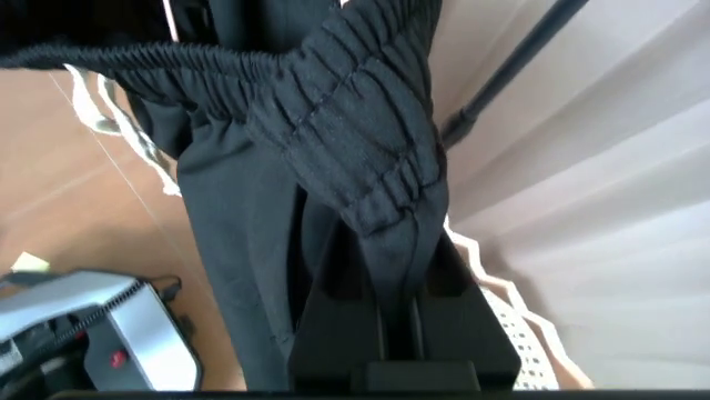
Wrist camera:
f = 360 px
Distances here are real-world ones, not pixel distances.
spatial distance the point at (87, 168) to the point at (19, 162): 18.5 centimeters.
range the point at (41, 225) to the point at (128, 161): 30.0 centimeters.
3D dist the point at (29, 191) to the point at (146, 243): 38.2 centimeters.
